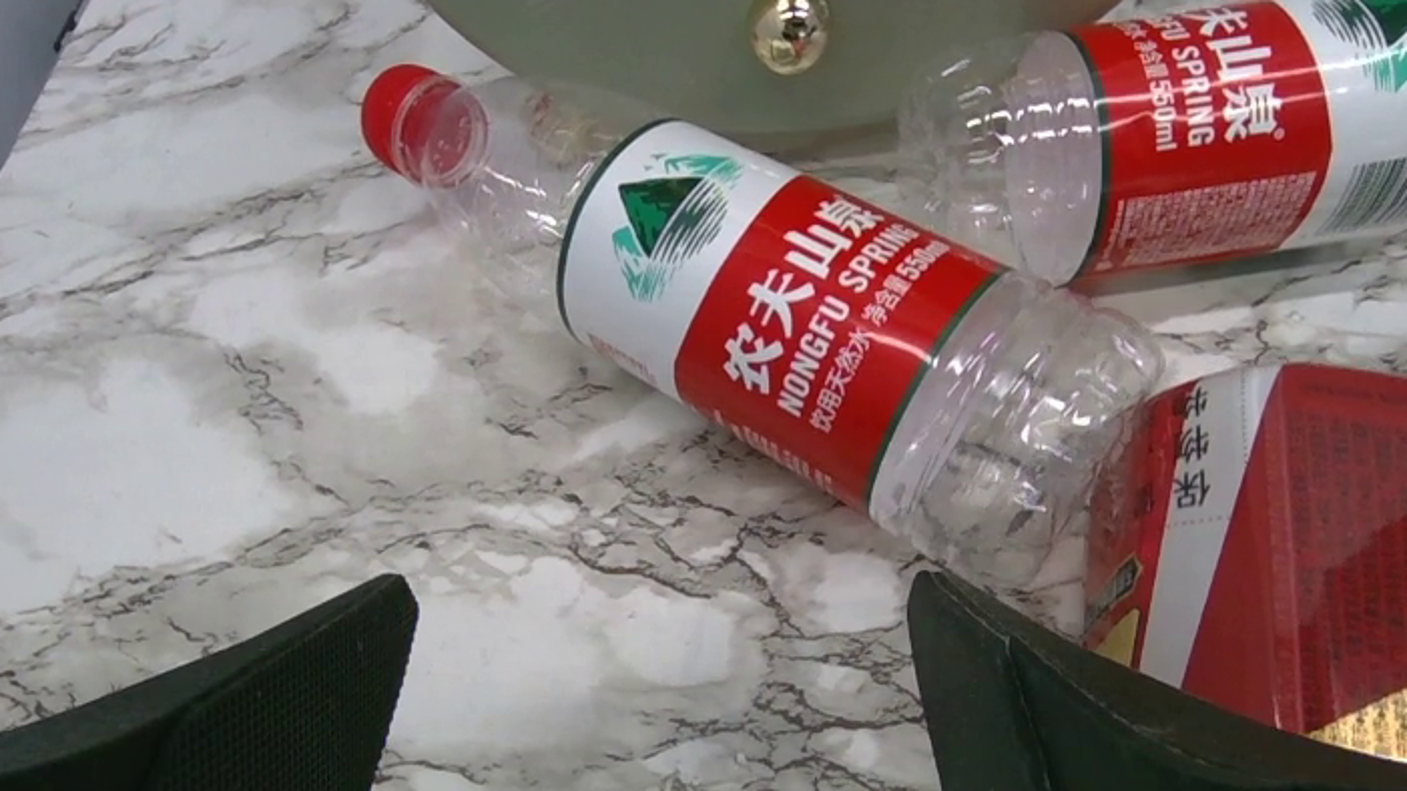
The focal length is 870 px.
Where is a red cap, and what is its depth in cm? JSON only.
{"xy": [406, 97], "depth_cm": 24.6}
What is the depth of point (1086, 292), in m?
0.232
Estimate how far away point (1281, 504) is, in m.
0.137
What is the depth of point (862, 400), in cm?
17.3
